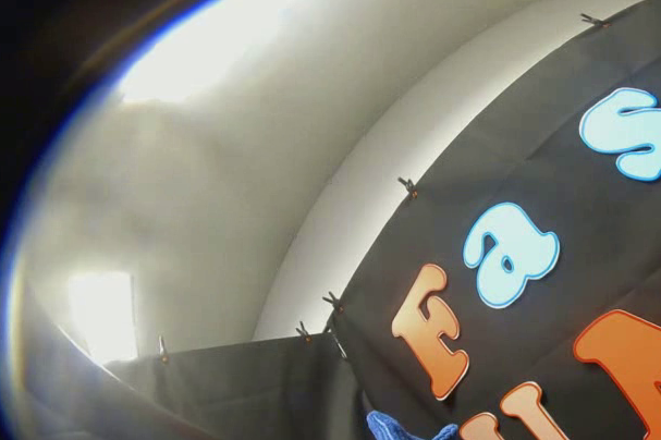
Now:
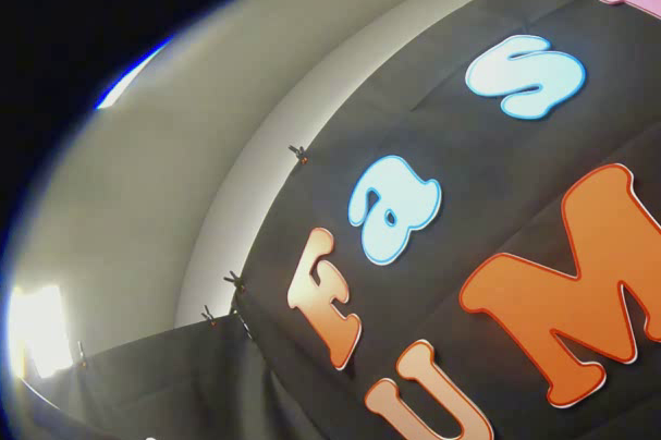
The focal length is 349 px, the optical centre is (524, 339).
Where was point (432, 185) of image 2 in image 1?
[551, 238]
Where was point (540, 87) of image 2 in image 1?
[652, 147]
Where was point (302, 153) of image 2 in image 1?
[411, 186]
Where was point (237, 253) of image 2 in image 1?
[337, 274]
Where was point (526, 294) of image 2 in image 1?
[637, 349]
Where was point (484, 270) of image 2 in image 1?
[599, 324]
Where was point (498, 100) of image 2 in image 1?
[613, 158]
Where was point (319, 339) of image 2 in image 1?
[422, 369]
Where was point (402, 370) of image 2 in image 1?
[505, 407]
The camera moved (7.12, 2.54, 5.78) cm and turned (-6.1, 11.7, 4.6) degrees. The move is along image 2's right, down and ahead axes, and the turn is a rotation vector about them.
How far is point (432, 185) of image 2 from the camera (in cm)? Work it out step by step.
In image 1: (551, 238)
Lens distortion: too large to triangulate
Estimated depth ~ 60.6 cm
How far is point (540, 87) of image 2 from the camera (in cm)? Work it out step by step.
In image 1: (652, 147)
Lens distortion: too large to triangulate
Estimated depth ~ 49.7 cm
